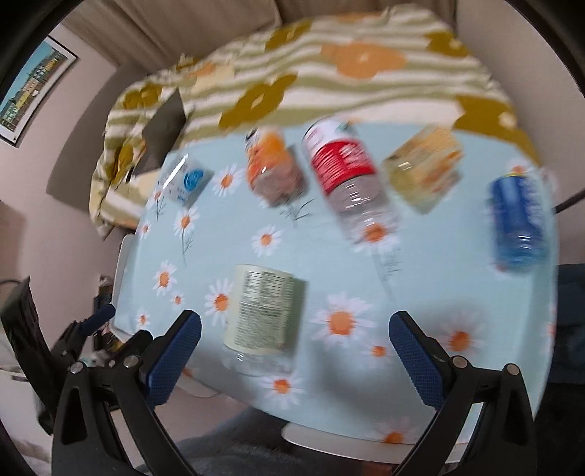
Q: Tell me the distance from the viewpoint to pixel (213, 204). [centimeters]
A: It's about 32.8 centimeters away.
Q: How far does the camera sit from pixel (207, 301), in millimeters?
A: The depth is 291 millimeters.
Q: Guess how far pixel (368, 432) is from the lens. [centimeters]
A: 17.8 centimeters or so.
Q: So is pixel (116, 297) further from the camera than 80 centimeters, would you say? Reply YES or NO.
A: NO
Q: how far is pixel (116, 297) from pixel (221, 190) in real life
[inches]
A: I get 12.0 inches.
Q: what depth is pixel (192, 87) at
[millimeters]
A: Around 798 millimeters.
